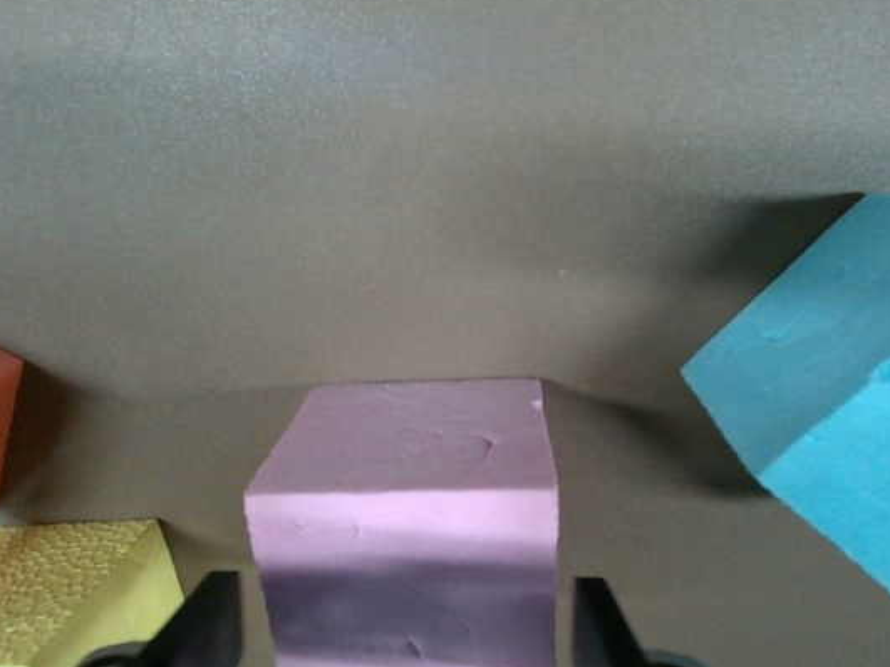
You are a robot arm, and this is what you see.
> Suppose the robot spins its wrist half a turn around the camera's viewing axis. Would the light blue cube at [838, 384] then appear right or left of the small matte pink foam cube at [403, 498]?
left
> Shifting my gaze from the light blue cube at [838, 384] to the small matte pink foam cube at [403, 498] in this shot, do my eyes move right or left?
left
